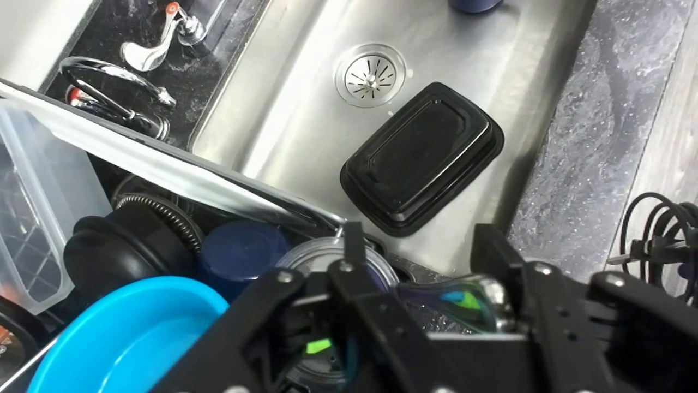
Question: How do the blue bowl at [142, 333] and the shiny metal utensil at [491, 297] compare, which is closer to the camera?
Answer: The shiny metal utensil

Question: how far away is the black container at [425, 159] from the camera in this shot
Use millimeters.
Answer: 566 millimeters

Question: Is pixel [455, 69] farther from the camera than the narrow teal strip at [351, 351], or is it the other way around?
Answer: Pixel [455, 69]

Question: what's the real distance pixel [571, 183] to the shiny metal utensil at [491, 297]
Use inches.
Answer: 12.4 inches

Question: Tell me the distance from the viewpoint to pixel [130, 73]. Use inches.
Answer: 15.5 inches

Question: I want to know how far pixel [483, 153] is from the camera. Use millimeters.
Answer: 565 millimeters

